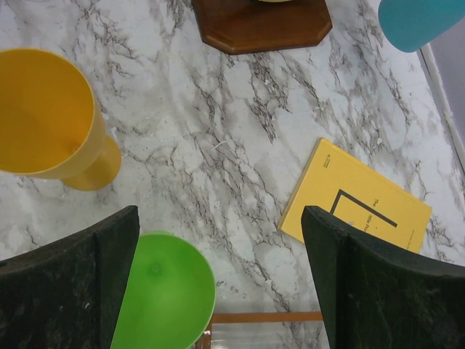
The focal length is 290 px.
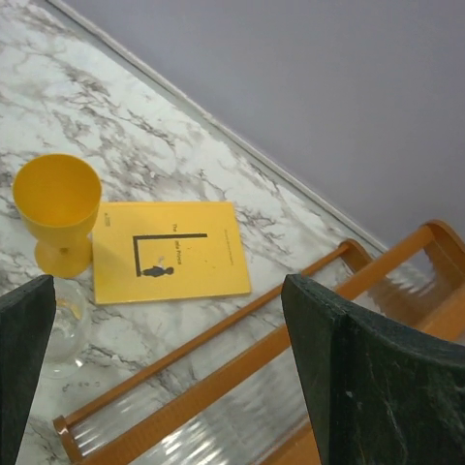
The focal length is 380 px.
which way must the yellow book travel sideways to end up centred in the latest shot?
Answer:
right
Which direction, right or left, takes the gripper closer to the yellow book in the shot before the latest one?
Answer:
right
